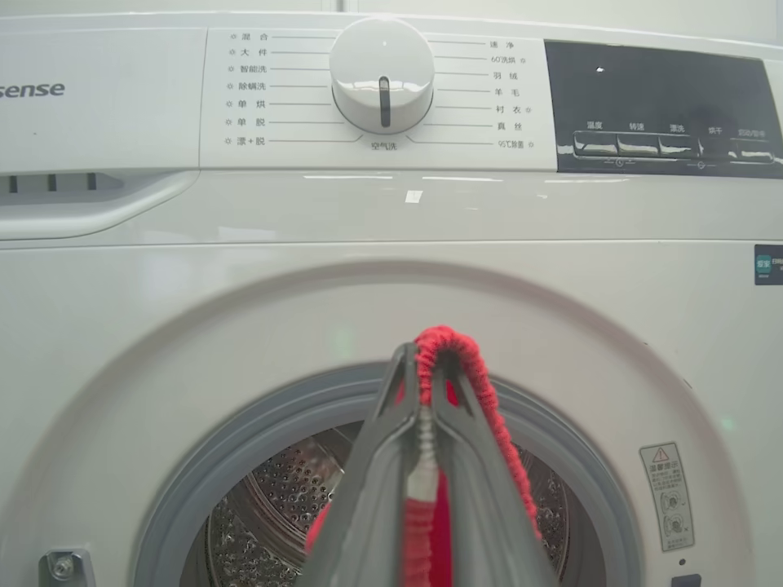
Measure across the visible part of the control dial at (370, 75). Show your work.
Real size ~ 5.0 cm
Endpoints: (330, 75), (435, 75)
Size in the image = 435 - 330 = 105 px
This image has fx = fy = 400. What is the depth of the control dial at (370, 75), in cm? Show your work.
Distance = focal length * real size / size in the image = 400 * 5.0 / 105 = 19.0 cm
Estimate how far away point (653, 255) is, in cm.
22.6
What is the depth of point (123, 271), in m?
0.200
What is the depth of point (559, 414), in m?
0.242
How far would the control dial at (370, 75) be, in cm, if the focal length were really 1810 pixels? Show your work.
Distance = focal length * real size / size in the image = 1810 * 5.0 / 105 = 86.2 cm
